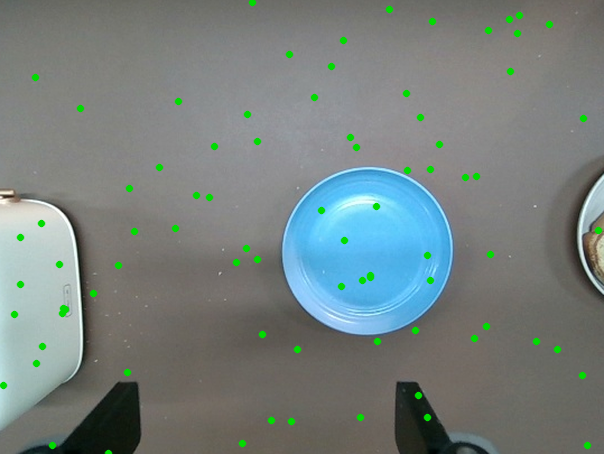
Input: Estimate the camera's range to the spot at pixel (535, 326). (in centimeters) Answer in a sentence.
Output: The range from the camera to the spot at pixel (535, 326) is 54.0 centimeters.
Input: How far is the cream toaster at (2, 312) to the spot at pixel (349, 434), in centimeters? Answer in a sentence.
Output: The 3D distance between the cream toaster at (2, 312) and the spot at pixel (349, 434) comes to 42.1 centimeters.
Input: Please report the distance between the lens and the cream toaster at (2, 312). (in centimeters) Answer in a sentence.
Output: The photo places the cream toaster at (2, 312) at a depth of 39.1 centimeters.
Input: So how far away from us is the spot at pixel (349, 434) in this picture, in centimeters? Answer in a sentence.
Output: Seen from the camera, the spot at pixel (349, 434) lies at a depth of 55.8 centimeters.
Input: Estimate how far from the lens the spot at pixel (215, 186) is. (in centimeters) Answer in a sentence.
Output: Judging by eye, the spot at pixel (215, 186) is 52.5 centimeters from the camera.
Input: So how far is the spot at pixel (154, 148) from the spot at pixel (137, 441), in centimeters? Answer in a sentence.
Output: From the spot at pixel (154, 148) to the spot at pixel (137, 441) it is 42.9 centimeters.
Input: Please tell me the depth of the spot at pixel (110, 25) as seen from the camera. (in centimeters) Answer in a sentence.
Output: The spot at pixel (110, 25) has a depth from the camera of 50.6 centimeters.
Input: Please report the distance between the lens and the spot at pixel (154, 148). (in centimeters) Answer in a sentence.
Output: The estimated depth of the spot at pixel (154, 148) from the camera is 52.1 centimeters.
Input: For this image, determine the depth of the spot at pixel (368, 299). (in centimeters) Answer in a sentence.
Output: In this image, the depth of the spot at pixel (368, 299) is roughly 53.0 centimeters.
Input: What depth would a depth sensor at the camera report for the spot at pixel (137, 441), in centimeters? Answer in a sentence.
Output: From the viewpoint of this photo, the spot at pixel (137, 441) is 14.6 centimeters away.
